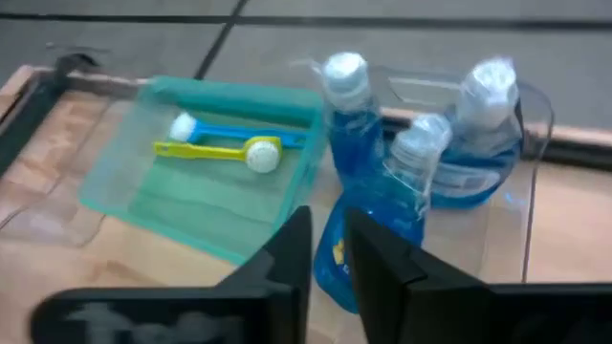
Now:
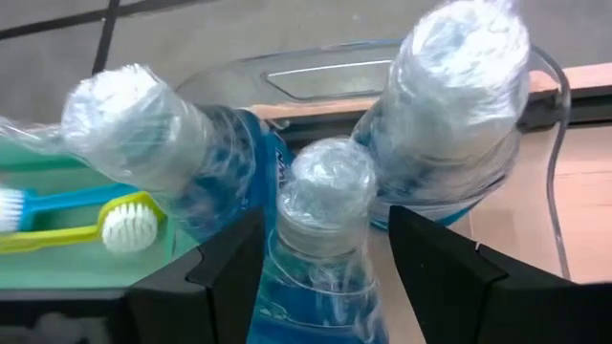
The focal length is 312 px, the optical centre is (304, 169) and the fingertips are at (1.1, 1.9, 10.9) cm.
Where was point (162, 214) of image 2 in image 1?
[281, 155]
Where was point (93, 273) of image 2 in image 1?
[225, 182]
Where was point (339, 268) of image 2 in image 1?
[416, 176]
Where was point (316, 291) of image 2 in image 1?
[402, 183]
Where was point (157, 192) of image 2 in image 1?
[338, 108]
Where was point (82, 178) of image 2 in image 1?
[228, 121]
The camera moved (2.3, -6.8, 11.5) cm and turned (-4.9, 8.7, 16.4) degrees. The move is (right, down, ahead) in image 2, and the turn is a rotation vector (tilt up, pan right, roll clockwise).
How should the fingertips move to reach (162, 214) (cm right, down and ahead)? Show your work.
Match in image 1: (281, 155)
Lens distortion: small
With the camera's turn undone = (281, 155) rotated by (4.9, -8.7, -16.4) degrees = (226, 142)
Disparity in y = 142 - 214 = -72 px
Pixels from centre = 142 - 169 = -27 px
Depth = (focal length * move down - pixels from centre * move ahead) / disparity = (312 * (-6.8) - (-27) * 11.5) / (-72) = (-2121.6 - (-310.5)) / (-72) = -1811.1 / (-72) = 25.2 cm
Right of the camera = (x - centre x) * depth / focal length = (162 - 304) * 25.2 / 312 = -11.5 cm
Down from the camera = (y - centre y) * depth / focal length = (214 - 169) * 25.2 / 312 = 3.6 cm
From the fingertips = (right, down, depth) - fingertips = (-11.5, 3.6, 25.2) - (1.1, 1.9, 10.9) = (-12.6, 1.7, 14.3) cm
Between the fingers? no
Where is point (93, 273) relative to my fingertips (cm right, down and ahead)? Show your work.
Match in image 1: (225, 182)
Lens distortion: small
With the camera's turn undone = (225, 182) rotated by (4.9, -8.7, -16.4) degrees = (177, 185)
Disparity in y = 185 - 273 = -88 px
Pixels from centre = 185 - 169 = 16 px
Depth = (focal length * move down - pixels from centre * move ahead) / disparity = (312 * (-6.8) - 16 * 11.5) / (-88) = (-2121.6 - 184) / (-88) = -2305.6 / (-88) = 26.2 cm
Right of the camera ~ -18.0 cm
Down from the camera ~ 8.9 cm
From the fingertips = (right, down, depth) - fingertips = (-18.0, 8.9, 26.2) - (1.1, 1.9, 10.9) = (-19.1, 7.0, 15.3) cm
Between the fingers? no
